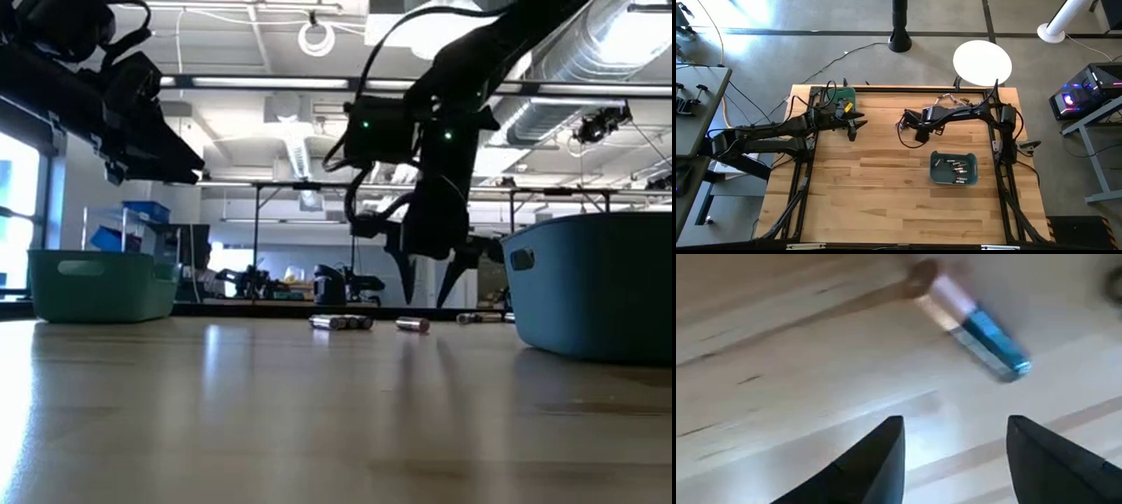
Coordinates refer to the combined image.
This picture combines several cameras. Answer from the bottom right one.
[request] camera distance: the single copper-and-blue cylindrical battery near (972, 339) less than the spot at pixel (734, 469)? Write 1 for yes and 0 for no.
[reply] 1
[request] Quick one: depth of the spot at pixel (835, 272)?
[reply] 0.099 m
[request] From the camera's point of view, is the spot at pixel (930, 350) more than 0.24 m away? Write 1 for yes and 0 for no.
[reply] 0
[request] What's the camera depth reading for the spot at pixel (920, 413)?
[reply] 0.145 m
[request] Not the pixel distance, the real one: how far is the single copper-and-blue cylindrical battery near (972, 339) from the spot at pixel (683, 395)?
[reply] 0.091 m
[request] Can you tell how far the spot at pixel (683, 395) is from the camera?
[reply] 0.119 m
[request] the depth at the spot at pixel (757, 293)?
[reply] 0.099 m
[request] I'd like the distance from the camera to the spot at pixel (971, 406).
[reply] 0.148 m
